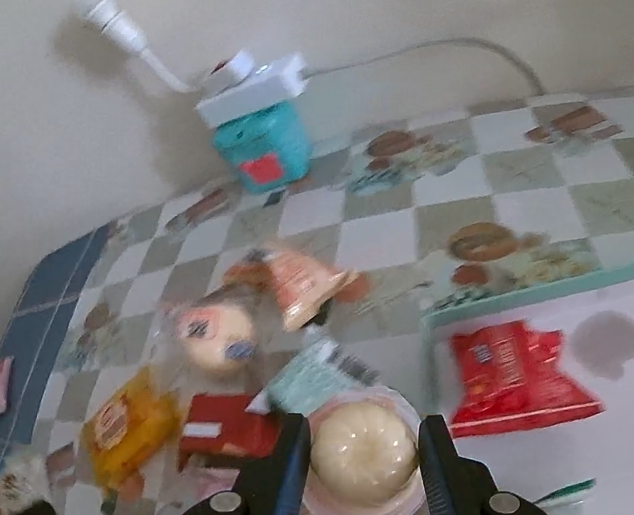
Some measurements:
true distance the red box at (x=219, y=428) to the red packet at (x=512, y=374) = 183 millimetres
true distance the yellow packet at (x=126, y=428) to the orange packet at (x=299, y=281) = 170 millimetres
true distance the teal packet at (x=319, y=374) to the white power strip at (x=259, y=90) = 275 millimetres
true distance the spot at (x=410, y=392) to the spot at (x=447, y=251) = 114 millimetres
